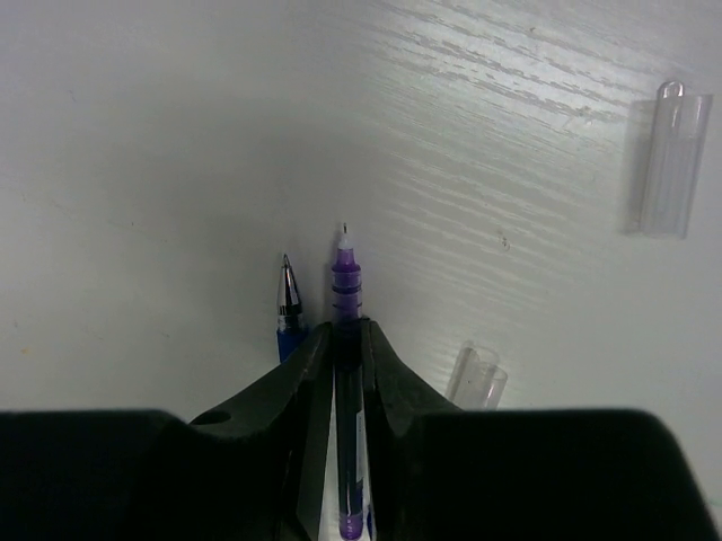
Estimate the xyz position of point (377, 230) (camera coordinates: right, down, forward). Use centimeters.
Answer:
(0.4, -1.4, 14.0)

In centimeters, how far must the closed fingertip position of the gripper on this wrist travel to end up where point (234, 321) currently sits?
3.8

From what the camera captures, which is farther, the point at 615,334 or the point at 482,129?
the point at 615,334

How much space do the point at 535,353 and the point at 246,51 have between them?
13.2cm

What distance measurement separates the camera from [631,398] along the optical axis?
6.28 inches

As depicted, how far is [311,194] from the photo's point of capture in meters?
0.137

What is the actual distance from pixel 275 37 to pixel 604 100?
9.6 centimetres

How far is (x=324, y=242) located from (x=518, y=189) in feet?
0.204

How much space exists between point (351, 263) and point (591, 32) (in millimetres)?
95

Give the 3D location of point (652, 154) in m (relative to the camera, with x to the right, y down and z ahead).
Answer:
(0.088, -0.036, 0.134)

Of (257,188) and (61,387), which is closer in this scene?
(257,188)

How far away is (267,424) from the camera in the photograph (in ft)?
0.221

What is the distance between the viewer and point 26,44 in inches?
4.88

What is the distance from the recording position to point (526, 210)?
0.139 metres

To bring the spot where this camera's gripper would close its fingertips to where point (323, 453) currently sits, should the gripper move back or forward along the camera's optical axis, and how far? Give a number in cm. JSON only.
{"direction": "back", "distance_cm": 3.5}

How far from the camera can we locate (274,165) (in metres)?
0.134

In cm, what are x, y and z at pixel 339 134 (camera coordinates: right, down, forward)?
(-0.7, -4.1, 13.2)

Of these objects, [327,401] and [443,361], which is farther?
[443,361]

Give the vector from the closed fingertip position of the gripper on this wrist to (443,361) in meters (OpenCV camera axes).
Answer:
(0.033, 0.011, 0.005)

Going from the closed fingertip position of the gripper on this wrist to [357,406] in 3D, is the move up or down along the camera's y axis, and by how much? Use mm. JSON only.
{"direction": "down", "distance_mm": 26}

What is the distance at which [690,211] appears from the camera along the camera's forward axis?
0.139m

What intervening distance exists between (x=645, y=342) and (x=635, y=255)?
32 millimetres

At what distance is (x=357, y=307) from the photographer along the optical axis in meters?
0.144

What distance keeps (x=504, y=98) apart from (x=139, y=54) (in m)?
0.105

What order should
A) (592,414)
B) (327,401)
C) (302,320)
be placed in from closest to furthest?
(592,414)
(327,401)
(302,320)

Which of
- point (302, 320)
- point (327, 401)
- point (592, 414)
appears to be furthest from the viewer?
point (302, 320)

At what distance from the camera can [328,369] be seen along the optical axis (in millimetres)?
127
